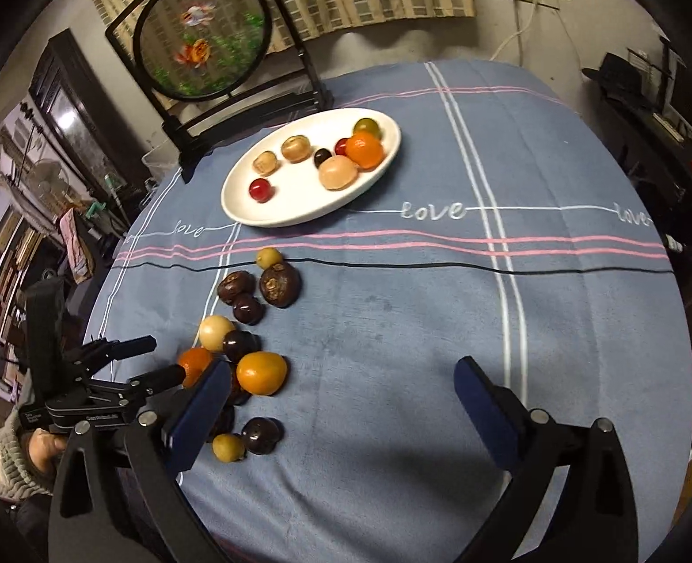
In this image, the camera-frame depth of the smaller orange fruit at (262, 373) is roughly 0.197 m.
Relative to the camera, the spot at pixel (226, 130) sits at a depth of 0.487 m.
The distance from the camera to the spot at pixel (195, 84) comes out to 0.375 m.
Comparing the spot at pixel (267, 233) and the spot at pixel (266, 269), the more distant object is the spot at pixel (267, 233).
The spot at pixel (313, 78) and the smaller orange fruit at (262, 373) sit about 0.477 m from each other.
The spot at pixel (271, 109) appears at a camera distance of 0.452 m.
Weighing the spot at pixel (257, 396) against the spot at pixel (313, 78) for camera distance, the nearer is the spot at pixel (257, 396).
